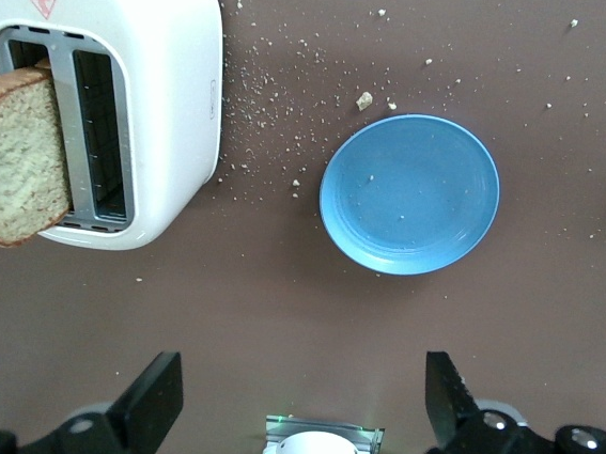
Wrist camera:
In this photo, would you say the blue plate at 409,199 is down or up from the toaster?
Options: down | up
down

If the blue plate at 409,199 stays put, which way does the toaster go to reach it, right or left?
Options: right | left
right

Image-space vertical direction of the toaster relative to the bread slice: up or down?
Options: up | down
up

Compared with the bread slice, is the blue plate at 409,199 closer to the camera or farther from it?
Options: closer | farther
farther

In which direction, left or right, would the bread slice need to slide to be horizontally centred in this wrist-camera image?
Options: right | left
right

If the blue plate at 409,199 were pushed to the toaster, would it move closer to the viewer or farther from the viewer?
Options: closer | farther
closer

